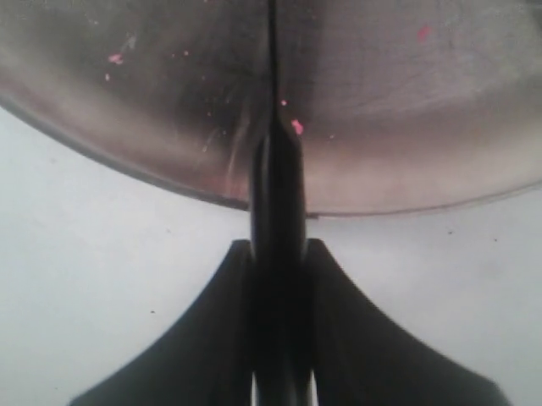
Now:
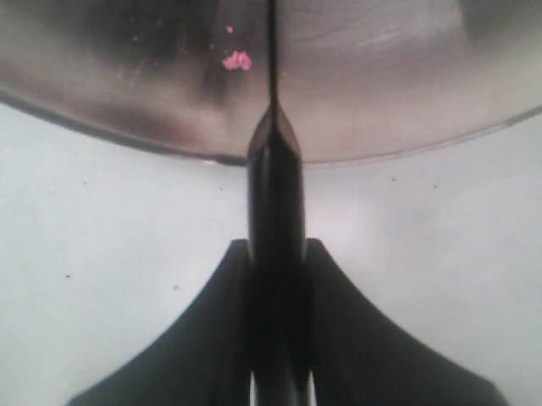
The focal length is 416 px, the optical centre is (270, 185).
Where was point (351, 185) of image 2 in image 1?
[406, 236]
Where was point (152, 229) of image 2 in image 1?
hidden
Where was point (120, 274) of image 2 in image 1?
hidden
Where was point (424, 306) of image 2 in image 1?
[498, 367]
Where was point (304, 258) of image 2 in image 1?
on the gripper
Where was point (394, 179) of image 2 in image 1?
[451, 232]
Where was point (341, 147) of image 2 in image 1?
[387, 202]
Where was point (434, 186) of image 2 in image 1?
[497, 240]
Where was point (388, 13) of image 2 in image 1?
[426, 81]
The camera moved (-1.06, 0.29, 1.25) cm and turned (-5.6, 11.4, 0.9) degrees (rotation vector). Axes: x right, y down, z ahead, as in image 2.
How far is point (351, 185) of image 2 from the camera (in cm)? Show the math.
In image 1: (406, 236)
Lens distortion: small
Corrected for the turn = (406, 236) rotated by (5.6, -11.4, -0.9) degrees = (319, 192)
Parallax in x = 319 - 351 = -32 px
Pixels from centre = 319 - 270 = 49 px
Depth = (focal length · move right - pixels from centre · move ahead) / parallax = (416 · (-1.06) - 49 · 1.25) / (-32) = (-440.96 - 61.25) / (-32) = -502.21 / (-32) = 15.7 cm
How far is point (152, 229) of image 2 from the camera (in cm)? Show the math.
In image 1: hidden, so can't triangulate
Estimated depth ≈ 14.6 cm
